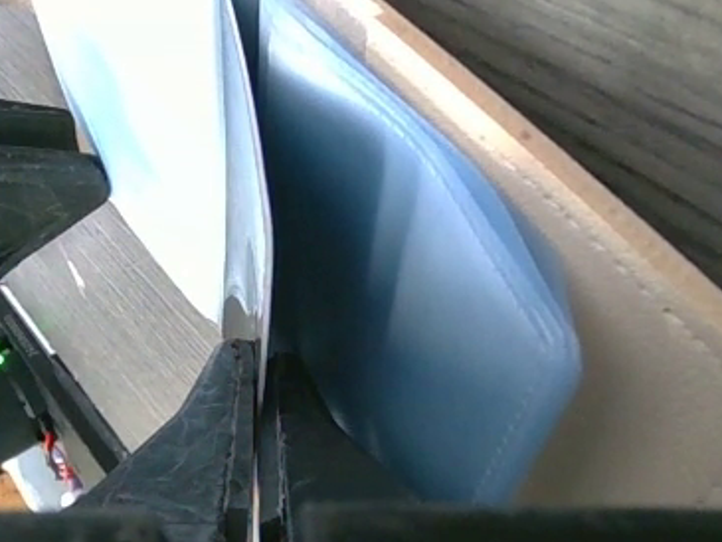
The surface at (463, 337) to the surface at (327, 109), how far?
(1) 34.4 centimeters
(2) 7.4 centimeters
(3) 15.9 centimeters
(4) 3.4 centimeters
(4) 3.4 centimeters
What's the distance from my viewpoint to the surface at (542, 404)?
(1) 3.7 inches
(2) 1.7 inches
(1) 3.7 inches
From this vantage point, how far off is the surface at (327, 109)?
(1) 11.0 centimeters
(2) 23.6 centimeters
(1) 11.0 centimeters
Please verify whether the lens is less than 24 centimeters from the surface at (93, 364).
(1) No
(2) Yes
(1) No
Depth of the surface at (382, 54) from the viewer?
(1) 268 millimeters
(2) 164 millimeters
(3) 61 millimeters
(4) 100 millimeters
(4) 100 millimeters
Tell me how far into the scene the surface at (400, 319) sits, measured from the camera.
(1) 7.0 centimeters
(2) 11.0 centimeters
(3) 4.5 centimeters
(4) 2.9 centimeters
(2) 11.0 centimeters
